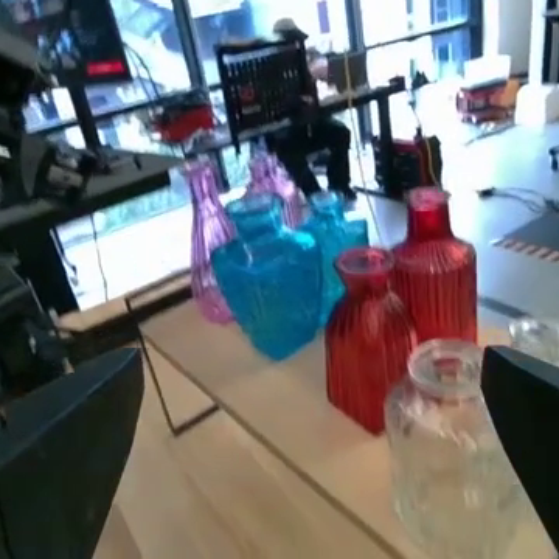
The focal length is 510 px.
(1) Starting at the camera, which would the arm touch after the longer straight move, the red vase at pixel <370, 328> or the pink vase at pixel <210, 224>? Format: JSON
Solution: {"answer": "the pink vase"}
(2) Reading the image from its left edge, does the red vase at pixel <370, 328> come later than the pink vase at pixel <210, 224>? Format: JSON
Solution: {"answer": "yes"}
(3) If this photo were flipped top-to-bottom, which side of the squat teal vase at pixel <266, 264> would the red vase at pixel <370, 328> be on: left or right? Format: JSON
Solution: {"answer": "right"}
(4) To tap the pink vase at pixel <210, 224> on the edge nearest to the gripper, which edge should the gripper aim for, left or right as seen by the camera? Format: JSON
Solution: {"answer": "right"}
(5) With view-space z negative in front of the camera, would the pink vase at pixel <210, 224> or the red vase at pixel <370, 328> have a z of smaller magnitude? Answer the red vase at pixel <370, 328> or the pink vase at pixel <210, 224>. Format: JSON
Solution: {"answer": "the red vase"}
